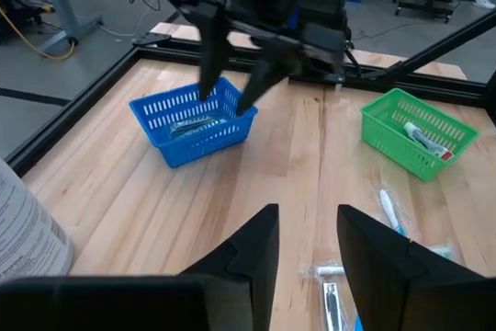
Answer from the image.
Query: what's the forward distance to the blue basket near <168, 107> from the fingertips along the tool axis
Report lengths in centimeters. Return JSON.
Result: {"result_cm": 36.5}
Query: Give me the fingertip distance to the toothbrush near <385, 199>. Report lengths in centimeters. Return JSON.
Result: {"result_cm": 32.9}
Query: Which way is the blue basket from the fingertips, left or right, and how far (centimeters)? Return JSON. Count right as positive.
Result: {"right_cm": -18.8}
